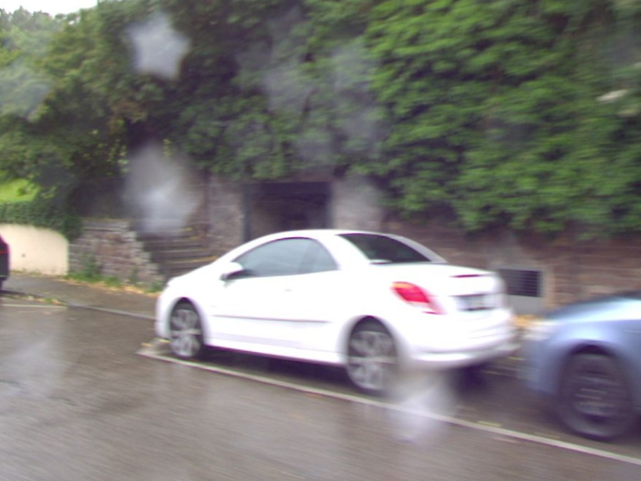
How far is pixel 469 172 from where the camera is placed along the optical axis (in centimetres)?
1070

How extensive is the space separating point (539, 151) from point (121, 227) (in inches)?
447

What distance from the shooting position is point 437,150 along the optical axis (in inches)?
422

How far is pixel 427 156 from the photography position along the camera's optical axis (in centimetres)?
1070

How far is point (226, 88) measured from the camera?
48.0 ft

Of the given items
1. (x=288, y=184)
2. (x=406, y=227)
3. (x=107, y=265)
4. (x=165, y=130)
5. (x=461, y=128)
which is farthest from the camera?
(x=107, y=265)

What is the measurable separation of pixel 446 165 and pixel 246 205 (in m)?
5.61

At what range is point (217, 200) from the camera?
14905 mm

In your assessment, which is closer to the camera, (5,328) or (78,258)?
(5,328)

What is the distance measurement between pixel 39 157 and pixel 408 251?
849cm

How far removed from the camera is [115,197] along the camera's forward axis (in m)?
19.3

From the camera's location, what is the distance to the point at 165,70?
43.3 feet

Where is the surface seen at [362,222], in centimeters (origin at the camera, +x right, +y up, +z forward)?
(68, 30, 1250)

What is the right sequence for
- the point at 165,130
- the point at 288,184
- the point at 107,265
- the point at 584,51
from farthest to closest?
the point at 107,265, the point at 165,130, the point at 288,184, the point at 584,51

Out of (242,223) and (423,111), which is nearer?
(423,111)

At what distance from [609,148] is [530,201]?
1242mm

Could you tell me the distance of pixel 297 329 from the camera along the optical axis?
22.8 feet

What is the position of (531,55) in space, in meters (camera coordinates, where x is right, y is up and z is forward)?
(2.74, 2.32, 9.72)

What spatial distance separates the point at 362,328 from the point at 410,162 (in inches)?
194

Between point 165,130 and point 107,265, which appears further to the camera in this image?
point 107,265

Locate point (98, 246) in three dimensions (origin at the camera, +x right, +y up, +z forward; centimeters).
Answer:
(-461, -11, 1629)

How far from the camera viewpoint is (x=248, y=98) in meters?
13.2

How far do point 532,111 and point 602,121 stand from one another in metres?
0.88
